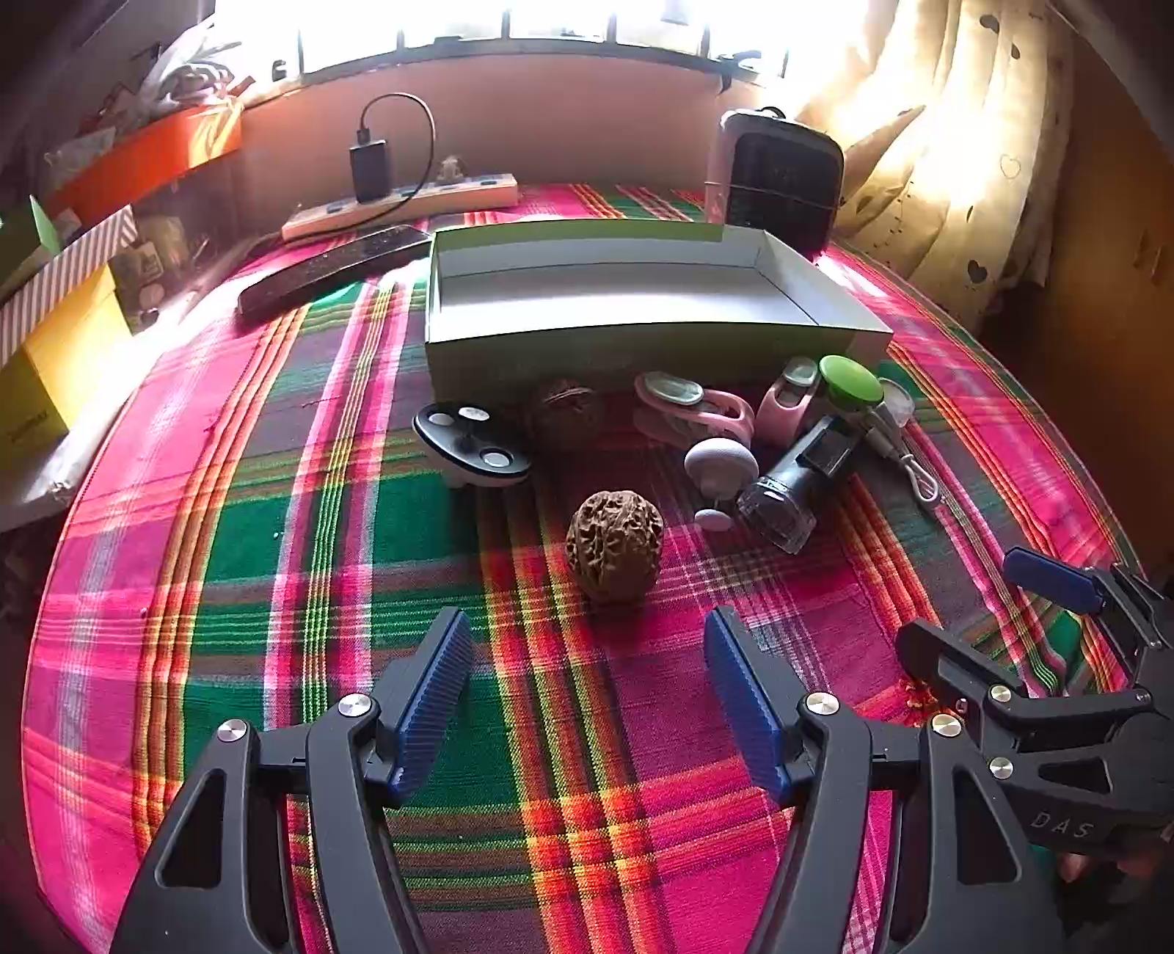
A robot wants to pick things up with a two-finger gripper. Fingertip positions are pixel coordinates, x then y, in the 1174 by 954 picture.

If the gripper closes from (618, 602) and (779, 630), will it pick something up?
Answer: No

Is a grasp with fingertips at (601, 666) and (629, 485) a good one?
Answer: Yes

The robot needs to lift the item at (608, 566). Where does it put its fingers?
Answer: [[531, 547], [690, 579]]

